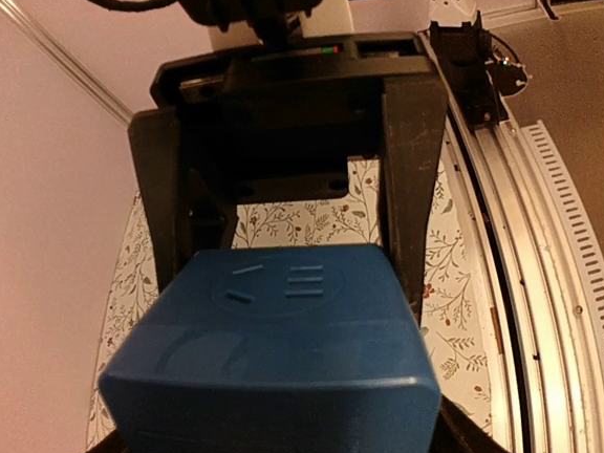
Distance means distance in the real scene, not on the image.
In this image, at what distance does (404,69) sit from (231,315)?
83 millimetres

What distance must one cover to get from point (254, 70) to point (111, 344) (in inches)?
27.54

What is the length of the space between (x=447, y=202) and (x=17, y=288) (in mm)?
737

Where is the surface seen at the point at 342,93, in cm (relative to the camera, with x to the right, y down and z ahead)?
(1.2, -4.1, 10.4)

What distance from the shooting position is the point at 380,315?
6.5cm

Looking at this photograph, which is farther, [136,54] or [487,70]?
[136,54]

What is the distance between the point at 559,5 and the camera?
51.9 cm

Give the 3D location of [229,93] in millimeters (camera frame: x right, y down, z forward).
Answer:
(-22, -41, 104)

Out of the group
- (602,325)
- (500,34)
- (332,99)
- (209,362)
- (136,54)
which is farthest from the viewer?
(136,54)

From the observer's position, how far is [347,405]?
0.049 metres

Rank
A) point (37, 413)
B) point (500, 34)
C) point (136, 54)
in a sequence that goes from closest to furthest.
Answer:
1. point (37, 413)
2. point (500, 34)
3. point (136, 54)

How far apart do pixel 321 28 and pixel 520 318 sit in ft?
1.224

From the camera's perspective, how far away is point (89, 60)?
69.6cm

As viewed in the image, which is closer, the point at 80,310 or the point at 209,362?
the point at 209,362

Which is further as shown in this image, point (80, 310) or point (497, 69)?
point (80, 310)

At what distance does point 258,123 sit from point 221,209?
0.038 meters

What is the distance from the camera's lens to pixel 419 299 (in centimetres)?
8.9

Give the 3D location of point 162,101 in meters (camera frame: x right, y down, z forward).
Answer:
(-0.050, -0.045, 0.116)

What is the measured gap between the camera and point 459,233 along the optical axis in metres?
0.432

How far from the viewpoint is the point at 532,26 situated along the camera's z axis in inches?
20.95

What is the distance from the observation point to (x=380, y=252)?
0.308 ft

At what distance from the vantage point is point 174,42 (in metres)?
0.683

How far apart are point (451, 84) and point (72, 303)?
31.99 inches
